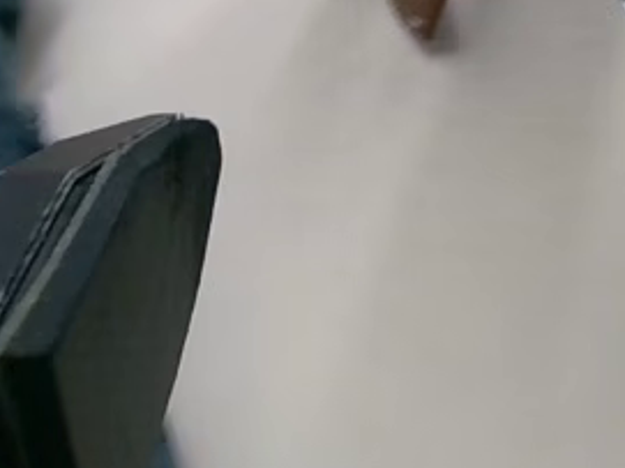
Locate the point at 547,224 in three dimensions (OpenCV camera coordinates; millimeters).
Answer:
(67, -2, 257)

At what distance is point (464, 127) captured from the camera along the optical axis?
0.28 m

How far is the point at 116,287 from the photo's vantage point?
0.07 m

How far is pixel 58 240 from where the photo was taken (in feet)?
0.23

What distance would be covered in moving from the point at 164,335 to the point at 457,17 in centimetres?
25.0

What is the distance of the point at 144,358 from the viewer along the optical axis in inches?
3.22

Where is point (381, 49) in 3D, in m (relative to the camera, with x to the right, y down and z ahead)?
(0.023, -0.062, 0.305)

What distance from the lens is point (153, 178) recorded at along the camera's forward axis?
0.08 metres

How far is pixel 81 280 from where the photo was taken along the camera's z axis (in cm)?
6.7

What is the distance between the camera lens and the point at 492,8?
12.50 inches

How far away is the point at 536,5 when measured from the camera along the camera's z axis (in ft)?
1.04

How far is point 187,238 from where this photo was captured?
96 millimetres

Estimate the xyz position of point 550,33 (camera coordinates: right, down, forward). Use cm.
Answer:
(8.3, -7.0, 30.8)
